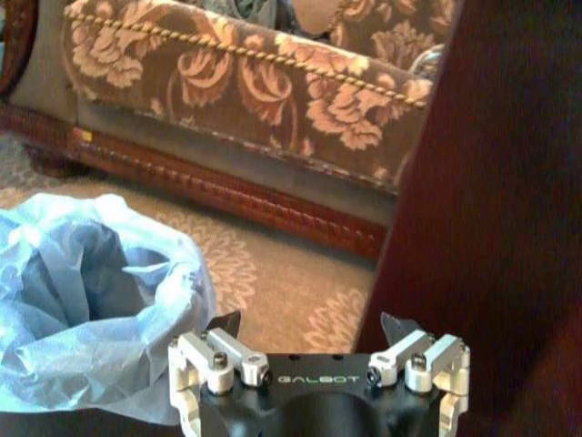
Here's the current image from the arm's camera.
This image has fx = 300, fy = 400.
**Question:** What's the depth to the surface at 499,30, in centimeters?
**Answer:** Roughly 38.3 cm from the viewpoint.

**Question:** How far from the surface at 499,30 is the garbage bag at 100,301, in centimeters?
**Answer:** Just about 60.3 cm.

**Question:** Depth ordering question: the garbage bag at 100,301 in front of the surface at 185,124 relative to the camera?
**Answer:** yes

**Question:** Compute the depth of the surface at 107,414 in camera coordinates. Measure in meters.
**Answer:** 0.308 m, roughly.

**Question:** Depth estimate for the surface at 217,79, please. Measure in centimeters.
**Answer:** Approximately 72.1 cm.

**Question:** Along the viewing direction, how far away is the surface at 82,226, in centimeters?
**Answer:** Looks like 40.3 cm.

